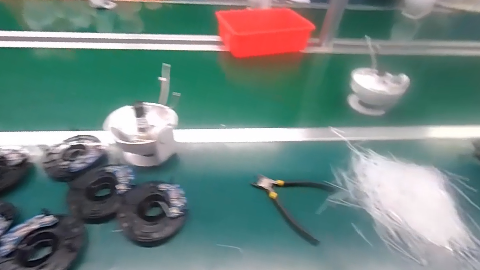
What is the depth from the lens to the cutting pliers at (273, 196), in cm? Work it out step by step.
Opposite edges: (259, 175), (317, 244)
Actual size across the line of sight ~ 16.2 cm
Size in pixels = sqrt((317 - 259)**2 + (244 - 175)**2) = 90 px
Focal length ~ 240 px
Distance from the camera = focal length * actual size / size in pixels = 240 * 16.2 / 90 = 43.2 cm
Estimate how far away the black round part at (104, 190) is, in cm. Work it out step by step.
Opposite edges: (69, 185), (132, 185)
Actual size across the line of sight ~ 10.6 cm
Size in pixels = 132 - 69 = 63 px
Distance from the camera = focal length * actual size / size in pixels = 240 * 10.6 / 63 = 40.4 cm
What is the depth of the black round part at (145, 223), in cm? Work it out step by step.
Opposite edges: (117, 215), (186, 215)
Actual size across the line of sight ~ 11.2 cm
Size in pixels = 186 - 117 = 69 px
Distance from the camera = focal length * actual size / size in pixels = 240 * 11.2 / 69 = 39.0 cm
